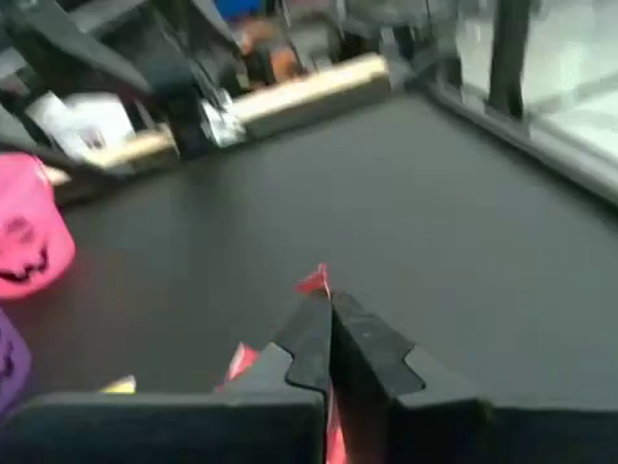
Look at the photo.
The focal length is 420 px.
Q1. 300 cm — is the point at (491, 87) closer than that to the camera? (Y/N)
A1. Y

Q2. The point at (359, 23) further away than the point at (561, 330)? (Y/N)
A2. Y

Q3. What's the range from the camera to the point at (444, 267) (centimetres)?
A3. 38.6 cm or so.

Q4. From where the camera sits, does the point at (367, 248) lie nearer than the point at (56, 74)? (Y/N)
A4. N

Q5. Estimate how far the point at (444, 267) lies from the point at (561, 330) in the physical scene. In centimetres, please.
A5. It comes to 10.4 cm.

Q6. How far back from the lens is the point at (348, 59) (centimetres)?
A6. Around 228.1 cm.

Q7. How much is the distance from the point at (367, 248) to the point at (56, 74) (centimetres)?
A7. About 29.9 cm.

